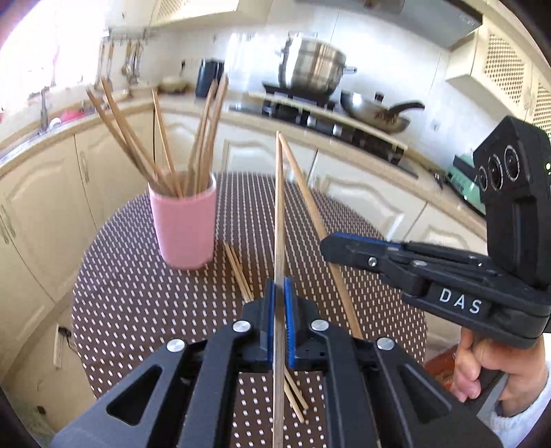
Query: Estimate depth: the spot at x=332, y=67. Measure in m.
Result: 0.635 meters.
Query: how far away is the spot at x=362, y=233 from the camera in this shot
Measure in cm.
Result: 42.4 centimeters.
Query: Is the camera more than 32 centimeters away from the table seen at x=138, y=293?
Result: No.
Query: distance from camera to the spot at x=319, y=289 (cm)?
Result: 29.1 centimeters.
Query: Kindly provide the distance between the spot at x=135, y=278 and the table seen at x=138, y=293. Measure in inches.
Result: 1.0 inches.
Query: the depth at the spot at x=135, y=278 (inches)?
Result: 9.0 inches.
